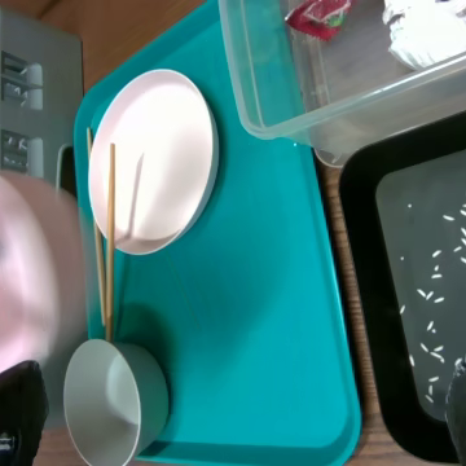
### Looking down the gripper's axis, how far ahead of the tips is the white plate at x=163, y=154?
Projected onto the approach axis, the distance from the fingertips to the white plate at x=163, y=154 comes to 35.0 cm.

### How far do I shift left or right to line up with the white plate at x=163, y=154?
The left/right displacement of the white plate at x=163, y=154 relative to the tool tip is 8.5 cm left.

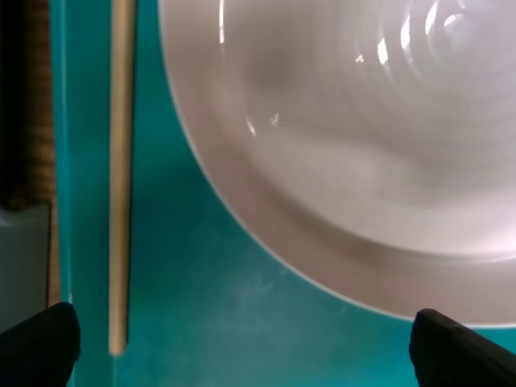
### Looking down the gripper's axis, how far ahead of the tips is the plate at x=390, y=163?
Projected onto the approach axis, the distance from the fingertips to the plate at x=390, y=163 comes to 3.9 cm.

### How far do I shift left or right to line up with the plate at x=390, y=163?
The left/right displacement of the plate at x=390, y=163 relative to the tool tip is 4.8 cm right.

